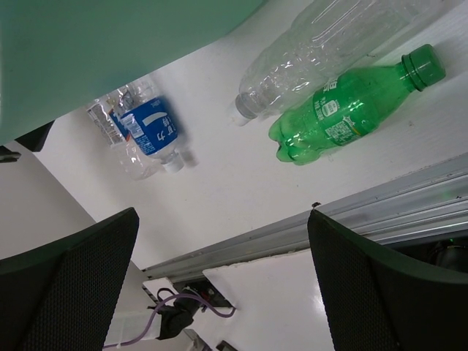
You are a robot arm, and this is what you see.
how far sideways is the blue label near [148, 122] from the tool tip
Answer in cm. 11.8 cm to the left to line up with the blue label near [148, 122].
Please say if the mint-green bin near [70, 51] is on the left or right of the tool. left
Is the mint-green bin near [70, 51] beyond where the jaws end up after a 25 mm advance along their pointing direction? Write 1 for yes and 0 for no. 1
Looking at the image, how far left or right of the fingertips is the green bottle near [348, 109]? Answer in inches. That's 4.0 in to the right.
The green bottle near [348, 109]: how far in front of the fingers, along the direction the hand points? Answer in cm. Roughly 11.8 cm.
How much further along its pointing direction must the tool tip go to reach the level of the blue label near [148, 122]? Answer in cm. Something like 24.2 cm.
